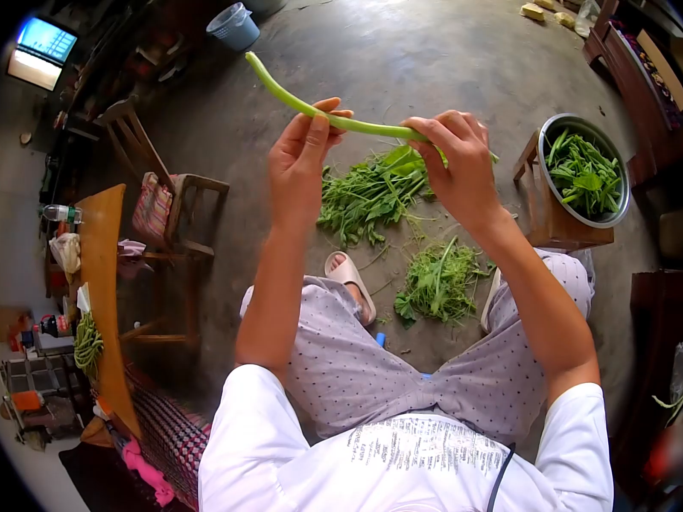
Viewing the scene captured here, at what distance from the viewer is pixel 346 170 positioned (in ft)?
2.93

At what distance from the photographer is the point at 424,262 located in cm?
77.7

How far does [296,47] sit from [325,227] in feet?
3.23

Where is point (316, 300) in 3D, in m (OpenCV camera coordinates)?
(-0.045, 0.081, 0.475)

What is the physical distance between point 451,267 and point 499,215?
20.33 inches

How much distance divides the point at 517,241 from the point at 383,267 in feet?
2.01

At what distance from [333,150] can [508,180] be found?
2.025ft

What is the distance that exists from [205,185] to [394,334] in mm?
916

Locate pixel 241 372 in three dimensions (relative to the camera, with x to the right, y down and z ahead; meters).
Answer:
(-0.135, 0.154, 0.307)

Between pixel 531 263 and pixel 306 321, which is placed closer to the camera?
pixel 531 263

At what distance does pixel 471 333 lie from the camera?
28.13 inches

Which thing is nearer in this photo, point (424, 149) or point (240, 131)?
point (424, 149)

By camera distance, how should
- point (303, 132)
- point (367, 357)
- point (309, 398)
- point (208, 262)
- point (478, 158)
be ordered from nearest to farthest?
point (478, 158)
point (303, 132)
point (309, 398)
point (367, 357)
point (208, 262)

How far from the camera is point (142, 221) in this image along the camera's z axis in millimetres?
920

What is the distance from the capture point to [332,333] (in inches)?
18.02

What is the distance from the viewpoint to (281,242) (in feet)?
0.88

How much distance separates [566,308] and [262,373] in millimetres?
377

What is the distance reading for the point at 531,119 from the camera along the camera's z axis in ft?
2.27

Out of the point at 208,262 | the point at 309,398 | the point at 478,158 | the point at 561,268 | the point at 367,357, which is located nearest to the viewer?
the point at 478,158

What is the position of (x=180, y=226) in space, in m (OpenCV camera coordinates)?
(-0.620, -0.114, 0.871)

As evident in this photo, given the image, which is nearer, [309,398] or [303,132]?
[303,132]

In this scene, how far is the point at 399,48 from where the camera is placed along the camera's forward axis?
0.86 metres

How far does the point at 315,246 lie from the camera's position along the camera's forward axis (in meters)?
0.92
